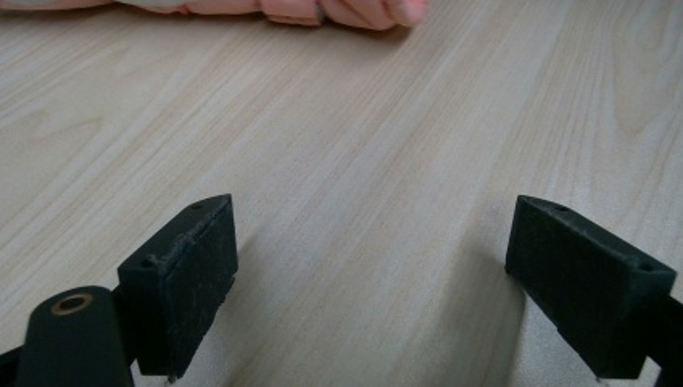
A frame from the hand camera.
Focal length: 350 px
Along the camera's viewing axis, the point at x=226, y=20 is 15.8cm out.
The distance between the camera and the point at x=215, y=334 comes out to 9.6cm.
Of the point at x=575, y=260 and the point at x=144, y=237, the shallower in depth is the point at x=575, y=260.
